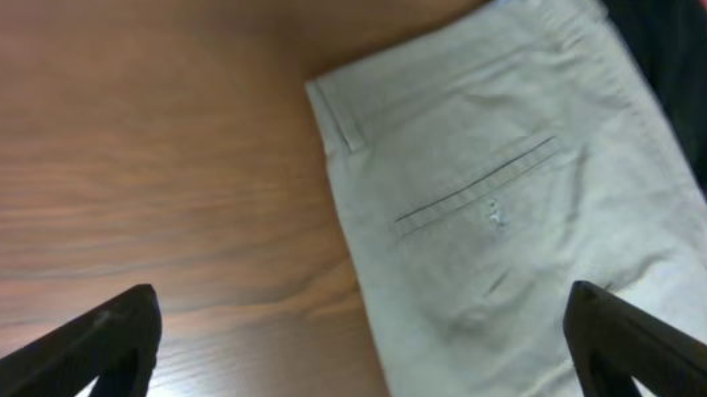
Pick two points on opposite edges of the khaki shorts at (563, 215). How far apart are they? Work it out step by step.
Real span: about 25.0 cm
Opposite edges: (367, 309), (682, 159)
Apparent span = sqrt((682 - 367)^2 + (309 - 159)^2) = 349 px
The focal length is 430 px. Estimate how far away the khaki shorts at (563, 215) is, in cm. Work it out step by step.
Distance = focal length * real span / apparent span = 430 * 25.0 / 349 = 30.8 cm
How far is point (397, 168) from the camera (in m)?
0.279
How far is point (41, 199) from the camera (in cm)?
23.2
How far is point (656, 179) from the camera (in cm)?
30.6
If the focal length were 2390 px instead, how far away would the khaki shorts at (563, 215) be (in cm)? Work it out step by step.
Distance = focal length * real span / apparent span = 2390 * 25.0 / 349 = 171.2 cm
